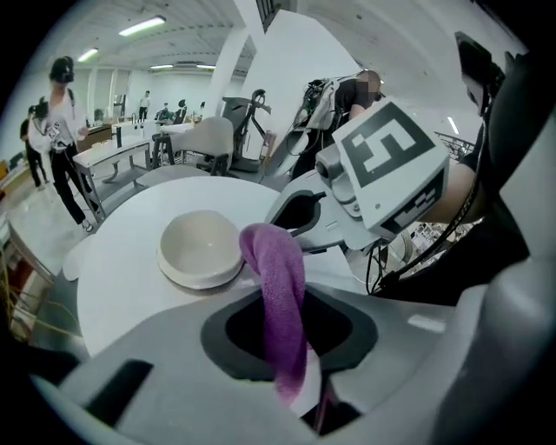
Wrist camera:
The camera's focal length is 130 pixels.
Comparing how far the surface at column 280, row 119 and the surface at column 362, row 189 are from the camera, the farther is the surface at column 280, row 119.
The direct distance between the surface at column 373, row 147 and the surface at column 252, row 158 works out to 2.11 m.
The surface at column 373, row 147 sits 0.07 m from the camera.
The photo places the surface at column 258, row 205 at a depth of 0.33 m.
Between the surface at column 362, row 189 and the surface at column 280, row 119, the distance is 3.01 m.
The surface at column 347, row 214 and the surface at column 258, row 205 sit about 0.26 m from each other.
